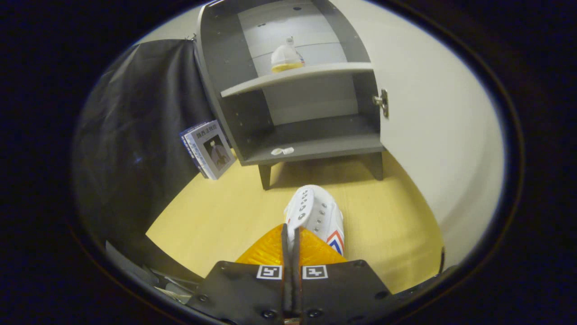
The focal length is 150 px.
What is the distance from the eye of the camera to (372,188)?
0.318 m

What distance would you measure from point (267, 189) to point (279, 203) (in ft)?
0.271

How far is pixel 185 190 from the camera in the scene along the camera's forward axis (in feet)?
1.992

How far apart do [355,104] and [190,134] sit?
64.3 centimetres

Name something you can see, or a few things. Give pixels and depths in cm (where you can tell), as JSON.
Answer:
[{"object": "small white scrap", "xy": [280, 150], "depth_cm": 35.4}, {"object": "grey shoe cabinet", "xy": [311, 148], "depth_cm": 32.3}, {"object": "book", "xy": [208, 148], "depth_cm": 54.1}, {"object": "white door panel", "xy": [432, 135]}, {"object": "yellow sole", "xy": [286, 67], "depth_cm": 22.0}, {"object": "hinge", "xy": [382, 102], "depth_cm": 21.3}]

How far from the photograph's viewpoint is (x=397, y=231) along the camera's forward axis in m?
0.199

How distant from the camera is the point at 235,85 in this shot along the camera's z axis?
322 mm

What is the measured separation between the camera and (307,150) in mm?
319

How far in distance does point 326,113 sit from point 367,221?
46.0cm

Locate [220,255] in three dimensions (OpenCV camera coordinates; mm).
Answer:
(-162, 225, 247)

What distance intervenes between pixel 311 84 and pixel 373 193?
46.8 centimetres

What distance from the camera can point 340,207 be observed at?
0.981 feet

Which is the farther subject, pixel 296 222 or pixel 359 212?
pixel 359 212

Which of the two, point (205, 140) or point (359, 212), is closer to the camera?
point (359, 212)

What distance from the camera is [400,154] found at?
196mm

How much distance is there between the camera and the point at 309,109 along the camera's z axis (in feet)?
1.739

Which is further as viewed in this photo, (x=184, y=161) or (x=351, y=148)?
(x=184, y=161)

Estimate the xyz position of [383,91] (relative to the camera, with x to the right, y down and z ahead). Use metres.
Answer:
(0.164, -0.158, 0.194)
